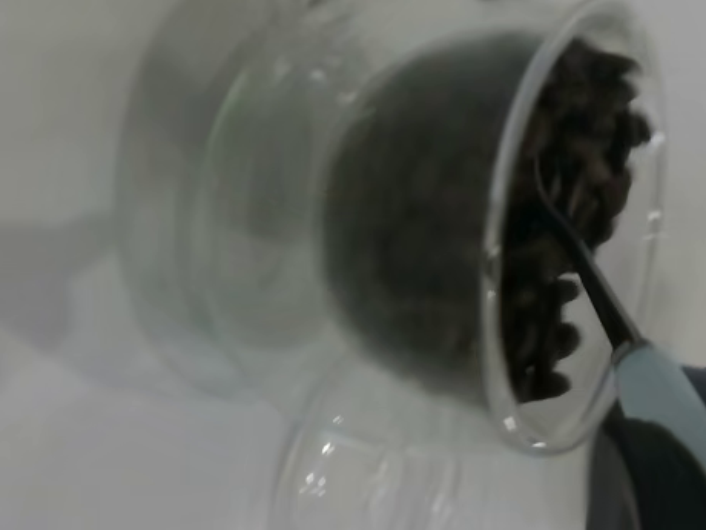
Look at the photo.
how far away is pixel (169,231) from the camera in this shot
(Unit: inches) 8.3 inches
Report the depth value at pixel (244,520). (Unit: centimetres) 24.6 centimetres
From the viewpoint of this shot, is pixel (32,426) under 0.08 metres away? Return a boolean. false
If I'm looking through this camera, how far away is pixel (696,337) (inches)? 23.2 inches
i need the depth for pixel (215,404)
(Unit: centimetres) 23.2 centimetres
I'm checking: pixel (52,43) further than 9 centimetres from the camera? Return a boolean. true
